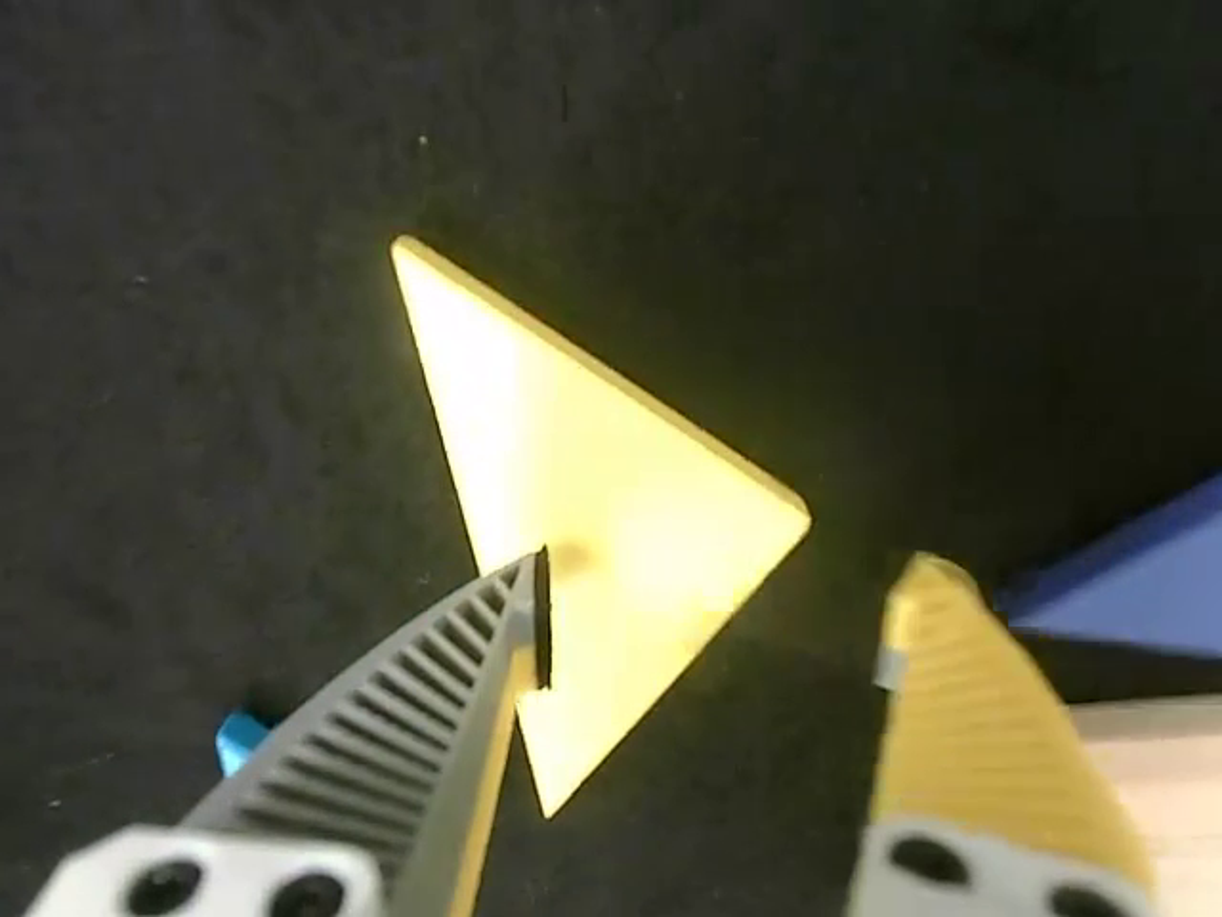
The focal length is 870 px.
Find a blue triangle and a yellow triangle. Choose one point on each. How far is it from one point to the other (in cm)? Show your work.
Blue triangle: at (1142, 587), depth ≈ 12.2 cm
Yellow triangle: at (659, 524), depth ≈ 12.5 cm
Offset in the image plane ≈ 6.8 cm
Depth offset = 12.5 - 12.2 = 0.3 cm
Straight-line distance = √(offset in the image plane² + depth offset²) = √(6.8² + 0.3²) = 6.8 cm
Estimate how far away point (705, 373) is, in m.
0.120
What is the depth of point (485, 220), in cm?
11.2
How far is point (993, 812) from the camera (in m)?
0.082
